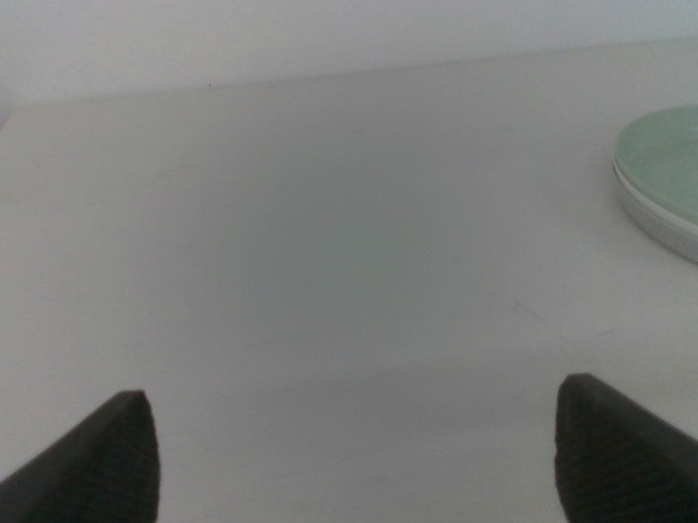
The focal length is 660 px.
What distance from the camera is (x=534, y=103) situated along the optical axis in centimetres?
53.7

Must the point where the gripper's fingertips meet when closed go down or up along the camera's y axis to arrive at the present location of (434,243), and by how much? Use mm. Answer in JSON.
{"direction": "up", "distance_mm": 40}

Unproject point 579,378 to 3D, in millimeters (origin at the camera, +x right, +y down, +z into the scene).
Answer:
(40, 20, 115)

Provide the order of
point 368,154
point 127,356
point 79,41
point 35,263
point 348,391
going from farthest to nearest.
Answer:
point 79,41, point 368,154, point 35,263, point 127,356, point 348,391

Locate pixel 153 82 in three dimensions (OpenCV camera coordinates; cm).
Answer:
(-17.5, -16.1, 59.1)

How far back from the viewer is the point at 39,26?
55.4cm

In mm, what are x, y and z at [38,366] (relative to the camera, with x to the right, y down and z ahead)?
(-150, 51, 318)

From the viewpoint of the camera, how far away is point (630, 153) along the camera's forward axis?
432mm

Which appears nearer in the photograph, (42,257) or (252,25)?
(42,257)

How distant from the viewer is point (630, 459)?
91mm

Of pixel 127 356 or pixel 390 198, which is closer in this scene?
pixel 127 356

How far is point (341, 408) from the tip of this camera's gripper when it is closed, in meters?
0.170

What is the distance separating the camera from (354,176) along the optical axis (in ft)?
1.480

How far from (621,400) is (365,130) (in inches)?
16.95

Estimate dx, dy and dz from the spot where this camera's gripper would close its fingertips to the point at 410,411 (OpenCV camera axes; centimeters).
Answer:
(2.3, 3.5, 16.3)

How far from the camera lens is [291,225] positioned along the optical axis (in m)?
0.404

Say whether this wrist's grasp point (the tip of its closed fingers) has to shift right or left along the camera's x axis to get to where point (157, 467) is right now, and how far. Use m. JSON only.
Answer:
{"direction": "left", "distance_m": 0.038}

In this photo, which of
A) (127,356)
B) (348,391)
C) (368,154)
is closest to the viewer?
(348,391)

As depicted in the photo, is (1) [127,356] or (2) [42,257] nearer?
(1) [127,356]

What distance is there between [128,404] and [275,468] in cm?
16.5

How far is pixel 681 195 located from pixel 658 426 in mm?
355

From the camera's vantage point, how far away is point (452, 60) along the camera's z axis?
2.002ft

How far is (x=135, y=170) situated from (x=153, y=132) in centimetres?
6.6

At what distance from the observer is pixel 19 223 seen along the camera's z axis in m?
0.430

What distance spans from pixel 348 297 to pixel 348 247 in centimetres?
4.6

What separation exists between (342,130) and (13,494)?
17.96 inches

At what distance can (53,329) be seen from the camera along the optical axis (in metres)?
0.340
